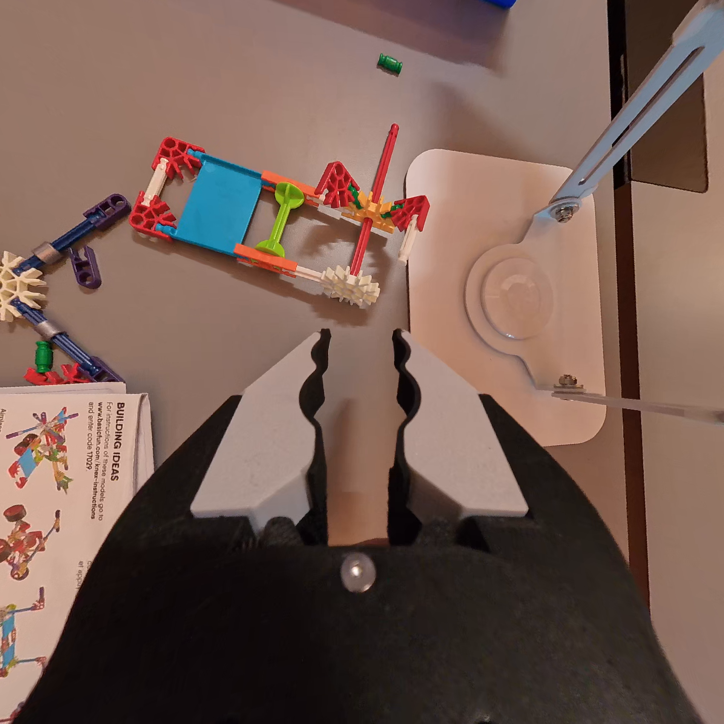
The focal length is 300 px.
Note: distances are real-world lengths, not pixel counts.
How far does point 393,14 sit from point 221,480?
0.336 m

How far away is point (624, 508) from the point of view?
25.4cm

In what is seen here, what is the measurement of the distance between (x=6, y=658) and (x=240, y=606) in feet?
0.676

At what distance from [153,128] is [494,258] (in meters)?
0.244

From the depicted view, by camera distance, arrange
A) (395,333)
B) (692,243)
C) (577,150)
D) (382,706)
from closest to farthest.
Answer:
(382,706)
(395,333)
(577,150)
(692,243)

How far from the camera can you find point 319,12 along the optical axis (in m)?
0.217

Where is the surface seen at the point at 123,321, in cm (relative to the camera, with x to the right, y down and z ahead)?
(-14.3, -2.4, 18.2)

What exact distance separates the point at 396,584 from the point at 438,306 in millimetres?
198

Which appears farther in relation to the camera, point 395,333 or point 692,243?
point 692,243

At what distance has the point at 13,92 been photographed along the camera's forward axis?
0.573 ft

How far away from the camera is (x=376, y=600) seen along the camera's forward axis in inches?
1.82

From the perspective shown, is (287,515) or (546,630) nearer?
(546,630)

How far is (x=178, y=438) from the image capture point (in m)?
0.185

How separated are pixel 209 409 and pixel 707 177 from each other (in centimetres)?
49.0

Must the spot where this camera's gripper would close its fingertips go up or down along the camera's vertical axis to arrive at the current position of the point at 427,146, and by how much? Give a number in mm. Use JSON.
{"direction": "up", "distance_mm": 149}

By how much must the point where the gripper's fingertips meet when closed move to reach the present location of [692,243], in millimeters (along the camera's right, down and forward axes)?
(310, -97, 134)

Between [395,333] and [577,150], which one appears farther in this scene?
[577,150]

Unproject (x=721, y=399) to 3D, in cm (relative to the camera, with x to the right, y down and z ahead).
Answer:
(33.7, 3.5, 28.4)

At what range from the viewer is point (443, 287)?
225 millimetres

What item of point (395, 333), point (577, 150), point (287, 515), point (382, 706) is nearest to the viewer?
point (382, 706)

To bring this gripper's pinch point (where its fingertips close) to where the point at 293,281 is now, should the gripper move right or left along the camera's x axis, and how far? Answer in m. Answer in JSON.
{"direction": "left", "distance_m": 0.047}

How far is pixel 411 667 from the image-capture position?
0.040 meters

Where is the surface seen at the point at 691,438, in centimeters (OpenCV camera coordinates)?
(29.7, 6.9, 27.4)

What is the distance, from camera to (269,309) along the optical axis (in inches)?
7.91

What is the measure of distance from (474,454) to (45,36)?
0.321m

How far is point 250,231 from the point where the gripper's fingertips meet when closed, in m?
0.113

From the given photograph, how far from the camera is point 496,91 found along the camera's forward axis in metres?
0.246
